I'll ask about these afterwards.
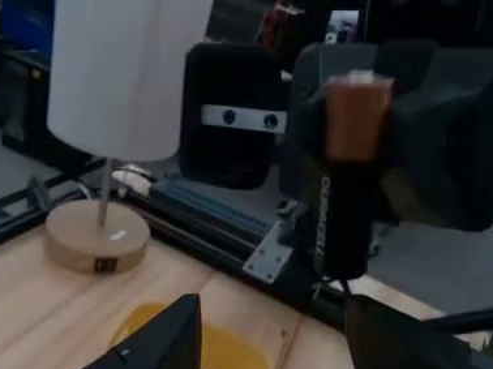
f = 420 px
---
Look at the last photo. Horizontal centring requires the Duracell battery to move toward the left.
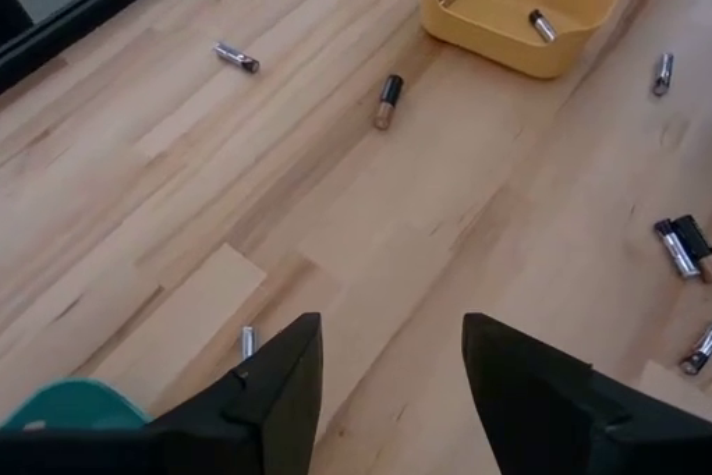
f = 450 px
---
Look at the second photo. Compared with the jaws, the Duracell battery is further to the right in the image.
